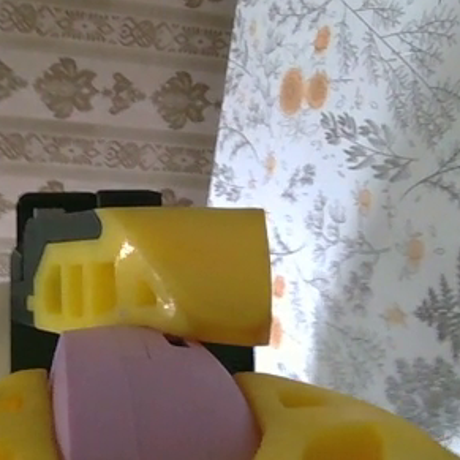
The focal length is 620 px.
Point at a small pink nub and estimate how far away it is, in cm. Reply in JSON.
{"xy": [157, 429], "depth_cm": 7.5}
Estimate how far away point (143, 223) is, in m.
0.11
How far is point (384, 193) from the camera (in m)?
0.39
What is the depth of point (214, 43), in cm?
72.7
